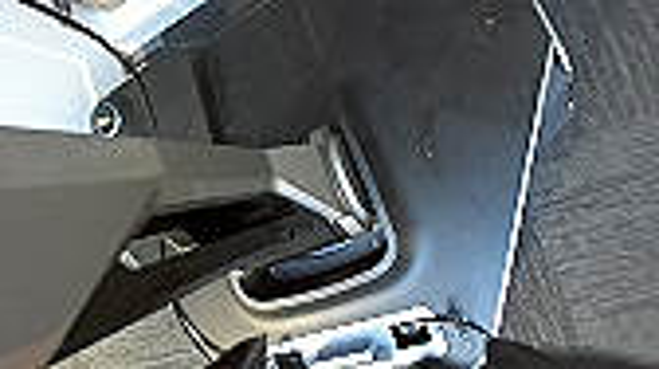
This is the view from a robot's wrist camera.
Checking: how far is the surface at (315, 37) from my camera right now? It's roughly 44.8 cm from the lens.
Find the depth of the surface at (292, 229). Looks like 26.9 cm.
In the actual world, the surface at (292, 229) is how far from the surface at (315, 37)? Estimated: 29.1 cm.
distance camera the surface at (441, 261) 37.4 cm, roughly.
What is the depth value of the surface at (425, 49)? It's 39.5 cm away.
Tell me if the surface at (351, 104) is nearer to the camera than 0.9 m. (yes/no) yes
